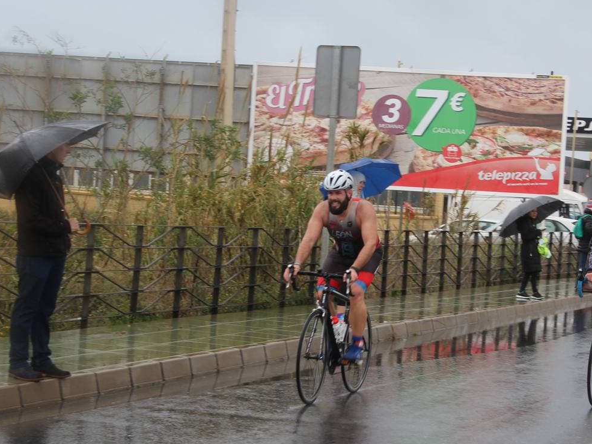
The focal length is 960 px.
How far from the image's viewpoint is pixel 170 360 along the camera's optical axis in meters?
9.13

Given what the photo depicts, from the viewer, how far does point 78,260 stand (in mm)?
11879

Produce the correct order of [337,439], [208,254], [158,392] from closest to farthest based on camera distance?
[337,439] → [158,392] → [208,254]

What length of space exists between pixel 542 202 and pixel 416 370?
8547mm

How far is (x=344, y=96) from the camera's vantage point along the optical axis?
12.1 metres

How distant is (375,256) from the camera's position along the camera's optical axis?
8529 mm

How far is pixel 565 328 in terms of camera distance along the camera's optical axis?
14631 mm

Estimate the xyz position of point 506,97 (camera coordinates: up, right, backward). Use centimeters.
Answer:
(470, 795, -3609)

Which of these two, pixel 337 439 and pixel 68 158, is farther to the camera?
pixel 68 158

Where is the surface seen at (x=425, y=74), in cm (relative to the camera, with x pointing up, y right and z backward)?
(567, 497, -3673)

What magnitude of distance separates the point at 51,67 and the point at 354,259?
2045 centimetres

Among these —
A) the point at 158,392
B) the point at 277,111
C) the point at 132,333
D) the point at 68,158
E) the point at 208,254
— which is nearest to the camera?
the point at 158,392

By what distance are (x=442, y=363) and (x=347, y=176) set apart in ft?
11.4

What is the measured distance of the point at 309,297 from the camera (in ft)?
48.6

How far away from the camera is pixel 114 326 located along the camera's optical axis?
11.4m

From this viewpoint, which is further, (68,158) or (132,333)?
(68,158)

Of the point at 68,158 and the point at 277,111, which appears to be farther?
the point at 277,111

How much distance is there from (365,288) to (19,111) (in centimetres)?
2387

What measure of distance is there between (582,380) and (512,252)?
39.2ft

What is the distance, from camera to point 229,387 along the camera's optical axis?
8.79m

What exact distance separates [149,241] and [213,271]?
118 cm

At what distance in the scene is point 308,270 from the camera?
14.5m

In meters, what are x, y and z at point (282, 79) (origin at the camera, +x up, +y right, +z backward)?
(5.66, -0.54, -38.18)
